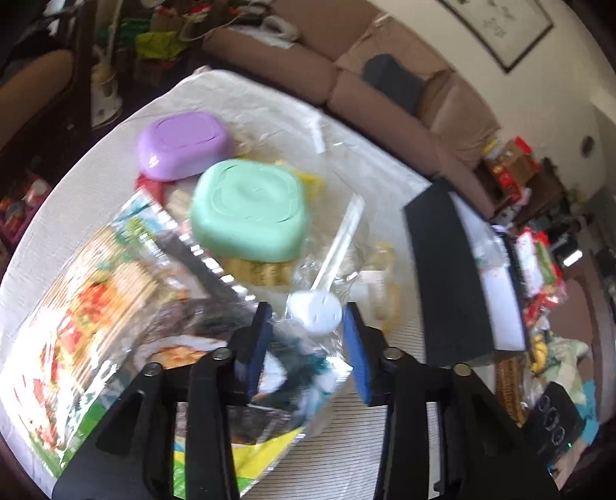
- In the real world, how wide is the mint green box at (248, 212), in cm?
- 11.3 centimetres
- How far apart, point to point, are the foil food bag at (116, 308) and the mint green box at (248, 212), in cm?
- 13.7 centimetres
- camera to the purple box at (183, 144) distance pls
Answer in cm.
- 22.7 centimetres
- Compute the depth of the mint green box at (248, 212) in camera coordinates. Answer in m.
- 0.206 metres
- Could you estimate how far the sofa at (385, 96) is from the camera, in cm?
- 102.8 centimetres
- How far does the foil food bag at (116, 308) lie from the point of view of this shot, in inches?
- 4.6 inches
